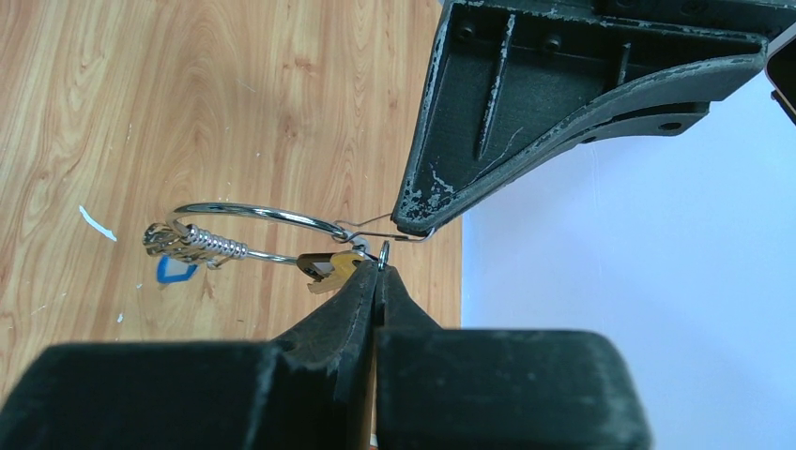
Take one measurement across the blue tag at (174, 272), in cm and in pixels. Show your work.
Physical size: about 2.6 cm
Opposite edges: (158, 268), (190, 277)
Apparent size = sqrt((190 - 158)^2 + (277 - 268)^2) = 33 px
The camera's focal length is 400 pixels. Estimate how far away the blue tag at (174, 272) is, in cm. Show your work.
Distance = focal length * physical size / apparent size = 400 * 2.6 / 33 = 31.5 cm
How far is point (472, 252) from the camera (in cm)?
78.5
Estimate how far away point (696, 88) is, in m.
0.128
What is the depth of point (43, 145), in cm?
27.3
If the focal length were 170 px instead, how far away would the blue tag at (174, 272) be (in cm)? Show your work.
Distance = focal length * physical size / apparent size = 170 * 2.6 / 33 = 13.4 cm
